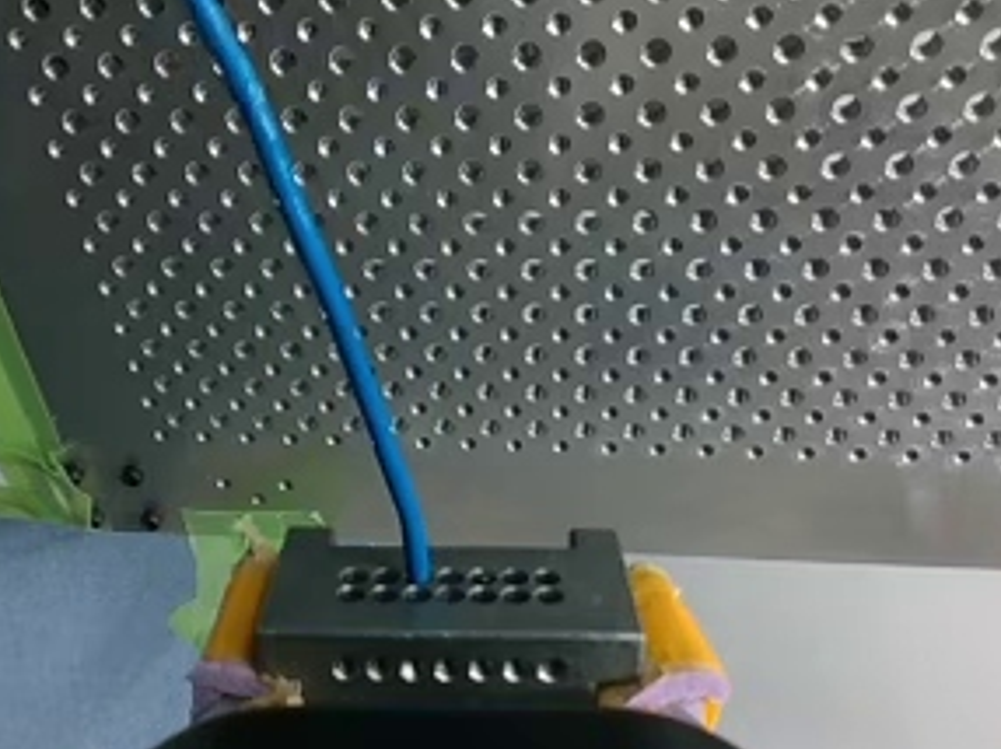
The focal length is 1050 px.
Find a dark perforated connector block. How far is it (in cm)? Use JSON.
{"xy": [519, 631], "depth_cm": 11.2}
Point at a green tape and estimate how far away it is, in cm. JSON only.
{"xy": [225, 533], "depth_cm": 52.0}
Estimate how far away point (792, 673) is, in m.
0.577
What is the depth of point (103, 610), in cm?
62.8
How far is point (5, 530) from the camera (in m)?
0.600
